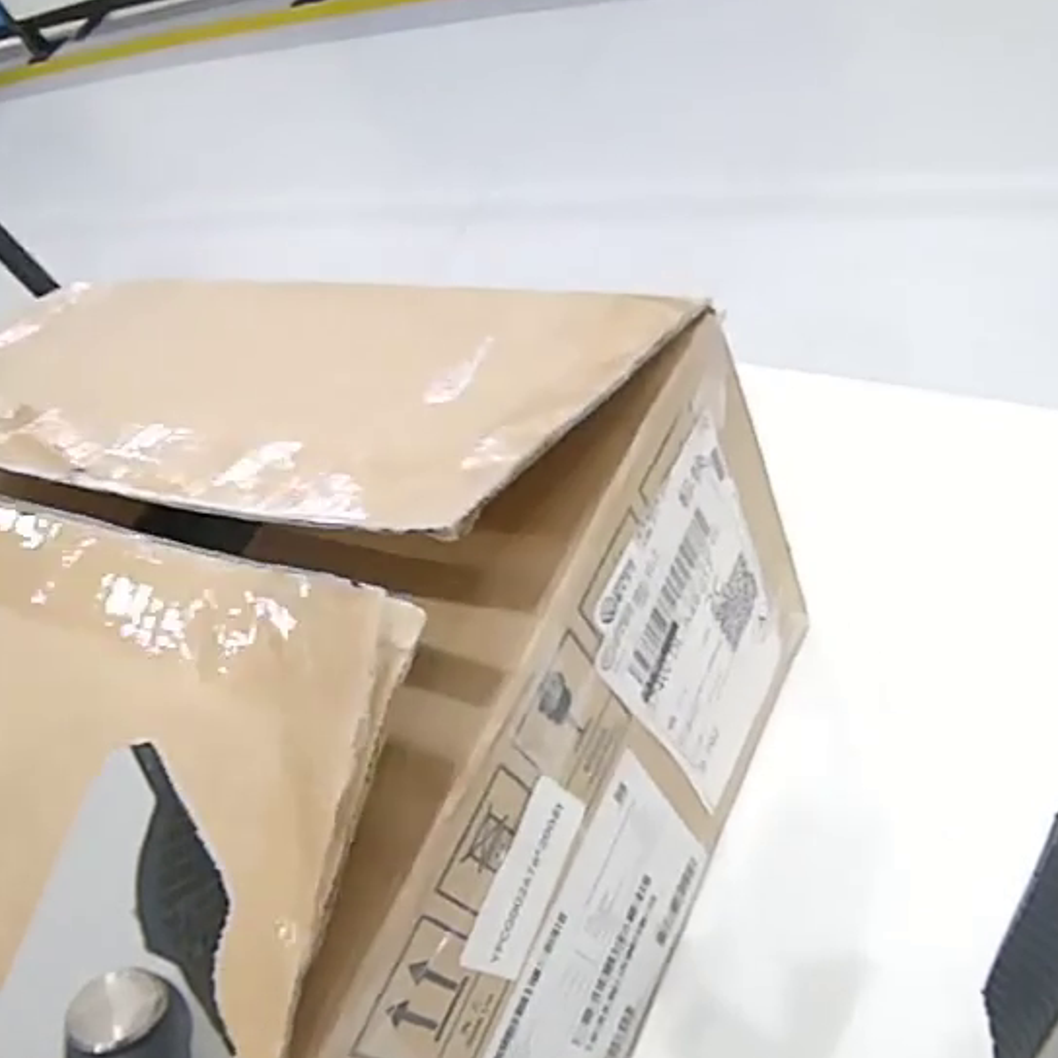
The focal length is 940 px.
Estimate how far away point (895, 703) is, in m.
0.356
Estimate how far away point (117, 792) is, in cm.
10.4
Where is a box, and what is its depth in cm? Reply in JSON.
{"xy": [230, 405], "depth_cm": 26.9}
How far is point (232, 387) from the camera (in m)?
0.275
